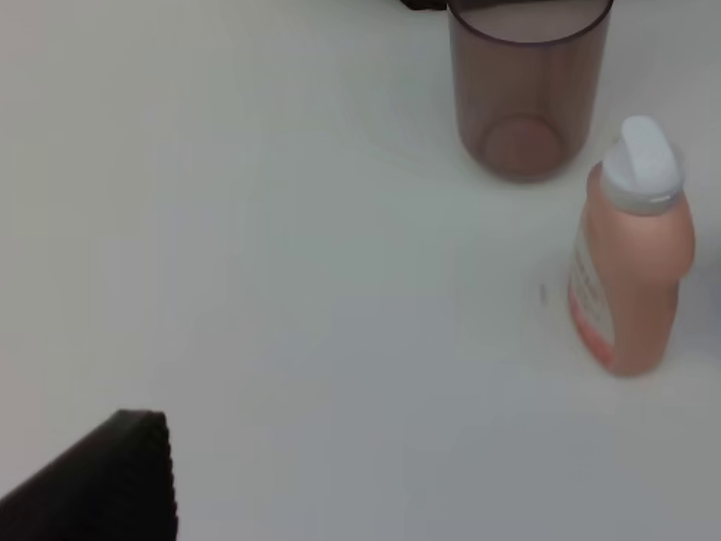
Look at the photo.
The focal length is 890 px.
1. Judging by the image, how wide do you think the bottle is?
About 4.6 cm.
